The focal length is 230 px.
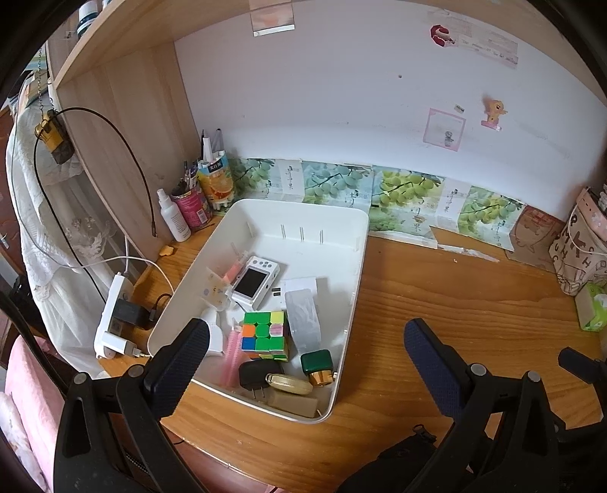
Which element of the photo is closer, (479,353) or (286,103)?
(479,353)

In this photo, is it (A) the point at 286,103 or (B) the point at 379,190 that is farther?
(B) the point at 379,190

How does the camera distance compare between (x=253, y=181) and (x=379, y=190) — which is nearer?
(x=379, y=190)

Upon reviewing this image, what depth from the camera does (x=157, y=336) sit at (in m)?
0.258

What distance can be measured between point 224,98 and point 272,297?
0.430 m

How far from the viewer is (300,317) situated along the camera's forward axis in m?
0.255

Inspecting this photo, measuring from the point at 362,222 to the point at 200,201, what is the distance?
35.5cm

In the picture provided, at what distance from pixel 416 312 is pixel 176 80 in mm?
678

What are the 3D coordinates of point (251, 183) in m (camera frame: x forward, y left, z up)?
(0.575, 0.137, 0.181)

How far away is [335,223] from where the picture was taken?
399mm

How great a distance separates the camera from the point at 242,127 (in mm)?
456

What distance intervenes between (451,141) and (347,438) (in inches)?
19.79

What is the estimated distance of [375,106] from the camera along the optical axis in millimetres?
343

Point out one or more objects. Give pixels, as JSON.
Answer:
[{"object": "white bin", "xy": [362, 266]}]

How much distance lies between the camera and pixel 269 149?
481 mm

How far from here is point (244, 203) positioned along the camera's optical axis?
42.1cm

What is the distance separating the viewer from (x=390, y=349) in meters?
0.299

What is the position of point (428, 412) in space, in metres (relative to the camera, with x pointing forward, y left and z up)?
(0.227, -0.167, -0.215)
